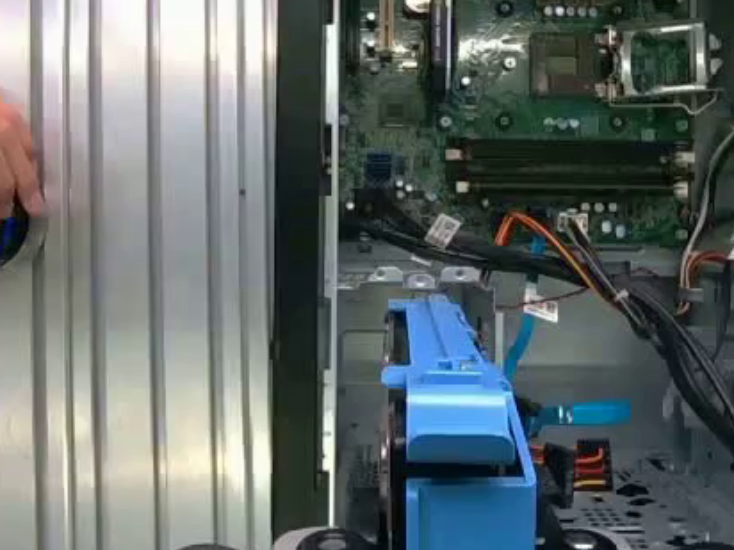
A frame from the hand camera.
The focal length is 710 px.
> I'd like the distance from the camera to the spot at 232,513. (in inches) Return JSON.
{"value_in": 19.7}
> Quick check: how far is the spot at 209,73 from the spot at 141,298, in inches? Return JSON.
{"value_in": 6.3}
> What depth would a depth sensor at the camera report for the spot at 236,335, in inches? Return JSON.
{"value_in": 19.3}
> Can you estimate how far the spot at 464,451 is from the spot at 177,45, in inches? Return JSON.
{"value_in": 17.2}
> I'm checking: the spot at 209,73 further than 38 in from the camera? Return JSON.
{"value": false}
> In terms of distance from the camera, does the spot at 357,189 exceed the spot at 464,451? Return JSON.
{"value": true}
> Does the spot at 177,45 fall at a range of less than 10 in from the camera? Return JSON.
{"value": false}
